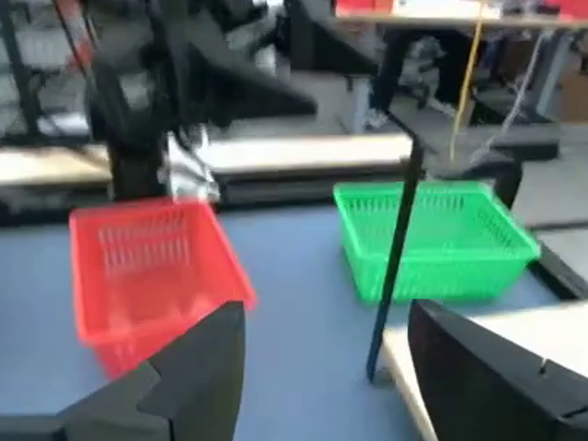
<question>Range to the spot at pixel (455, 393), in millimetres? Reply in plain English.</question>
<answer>Measured from the camera, the spot at pixel (455, 393) is 84 mm away.</answer>
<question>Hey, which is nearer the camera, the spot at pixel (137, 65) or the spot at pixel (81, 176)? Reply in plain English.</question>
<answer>The nearer to the camera, of the spot at pixel (137, 65) and the spot at pixel (81, 176), is the spot at pixel (137, 65).</answer>
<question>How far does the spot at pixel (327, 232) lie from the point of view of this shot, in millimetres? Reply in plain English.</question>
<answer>Looking through the camera, the spot at pixel (327, 232) is about 494 mm away.</answer>
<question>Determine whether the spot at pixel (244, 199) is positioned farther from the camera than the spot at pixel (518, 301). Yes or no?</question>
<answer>yes</answer>
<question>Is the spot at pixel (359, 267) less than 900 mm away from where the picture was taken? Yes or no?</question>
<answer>yes</answer>
